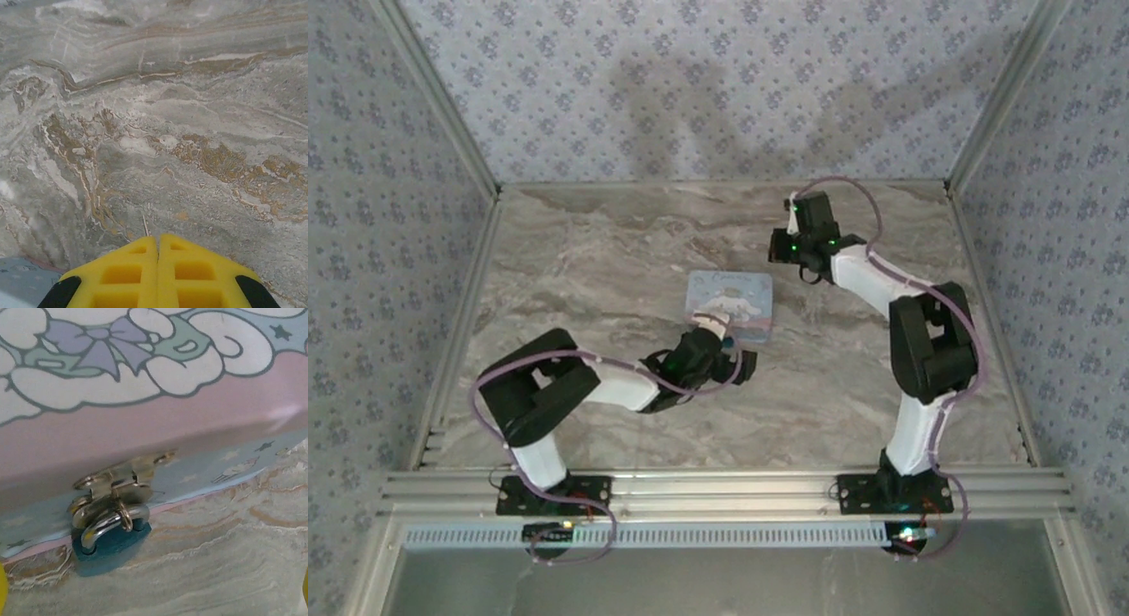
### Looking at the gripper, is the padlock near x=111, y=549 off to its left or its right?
left

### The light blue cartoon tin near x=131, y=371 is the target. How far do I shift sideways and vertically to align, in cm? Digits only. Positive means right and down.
(-0.5, -6.2)

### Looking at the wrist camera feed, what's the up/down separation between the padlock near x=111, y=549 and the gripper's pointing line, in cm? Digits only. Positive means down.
-0.8

